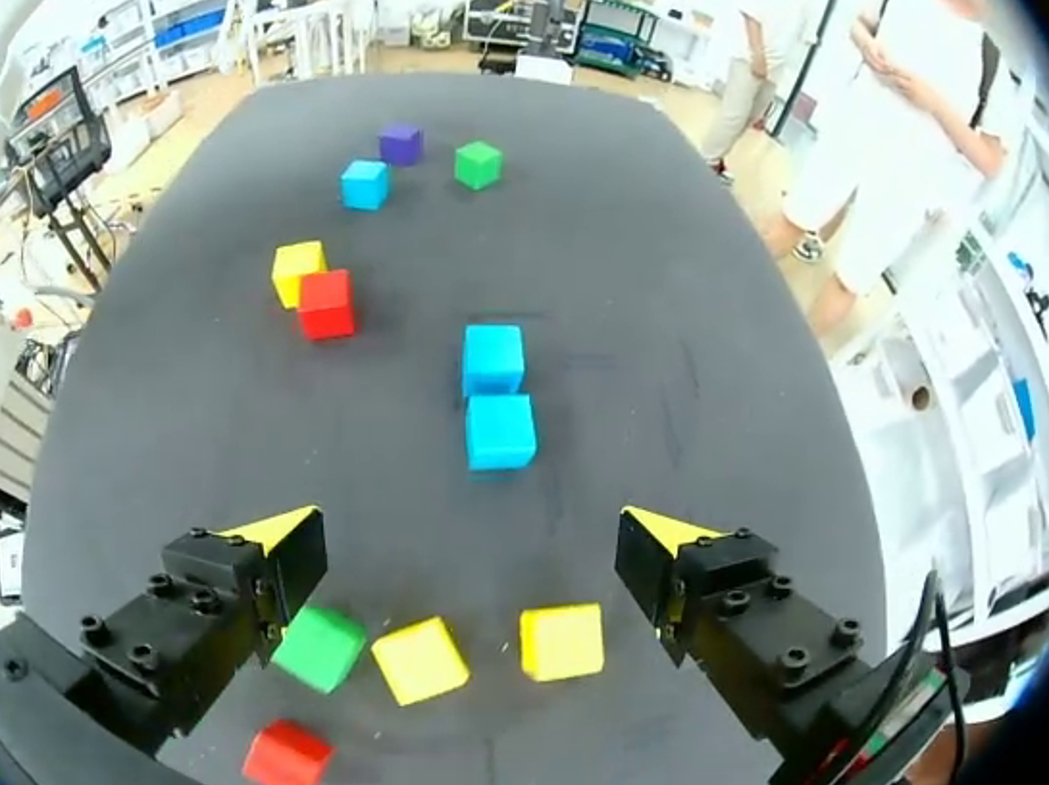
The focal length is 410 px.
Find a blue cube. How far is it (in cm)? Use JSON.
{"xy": [501, 441], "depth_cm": 18.9}
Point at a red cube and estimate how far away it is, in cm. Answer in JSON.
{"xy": [326, 293], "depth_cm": 22.3}
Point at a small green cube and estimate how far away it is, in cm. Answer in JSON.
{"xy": [322, 645], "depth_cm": 13.0}
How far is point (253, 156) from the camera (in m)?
0.349
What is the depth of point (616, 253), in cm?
31.2
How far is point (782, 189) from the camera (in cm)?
206.8
